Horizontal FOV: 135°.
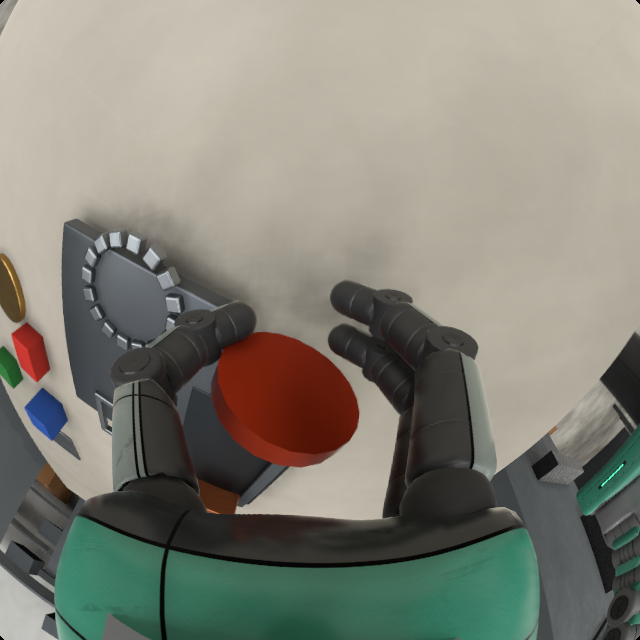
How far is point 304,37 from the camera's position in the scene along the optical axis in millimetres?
86

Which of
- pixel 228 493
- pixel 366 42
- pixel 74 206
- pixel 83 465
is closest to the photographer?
pixel 366 42

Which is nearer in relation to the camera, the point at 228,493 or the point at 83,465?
the point at 228,493

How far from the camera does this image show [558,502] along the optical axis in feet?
2.135

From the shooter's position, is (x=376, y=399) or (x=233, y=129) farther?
(x=376, y=399)

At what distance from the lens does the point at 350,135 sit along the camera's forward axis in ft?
0.373

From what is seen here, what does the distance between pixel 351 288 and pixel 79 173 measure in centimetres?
20.7

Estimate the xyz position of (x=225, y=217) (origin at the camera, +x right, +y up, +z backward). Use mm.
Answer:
(-53, 57, -137)

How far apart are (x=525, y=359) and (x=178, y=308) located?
249 millimetres

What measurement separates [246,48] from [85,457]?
2.136 feet

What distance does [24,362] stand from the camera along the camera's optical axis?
0.596 ft

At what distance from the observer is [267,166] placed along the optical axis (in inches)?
4.86

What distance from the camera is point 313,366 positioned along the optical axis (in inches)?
5.21

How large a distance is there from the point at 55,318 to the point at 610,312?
21.09 inches

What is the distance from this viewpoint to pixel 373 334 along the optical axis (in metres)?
0.108

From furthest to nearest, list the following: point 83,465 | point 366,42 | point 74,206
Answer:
point 83,465 > point 74,206 > point 366,42

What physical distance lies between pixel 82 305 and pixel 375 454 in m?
0.281

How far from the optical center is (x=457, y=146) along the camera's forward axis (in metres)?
0.110

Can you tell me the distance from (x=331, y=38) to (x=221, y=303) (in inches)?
6.33

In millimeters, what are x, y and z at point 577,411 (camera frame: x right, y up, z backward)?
(1964, -698, -1313)

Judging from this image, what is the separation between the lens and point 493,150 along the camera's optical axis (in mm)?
108

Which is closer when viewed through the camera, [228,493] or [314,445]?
[314,445]

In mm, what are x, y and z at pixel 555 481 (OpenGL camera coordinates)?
(1104, -757, -761)
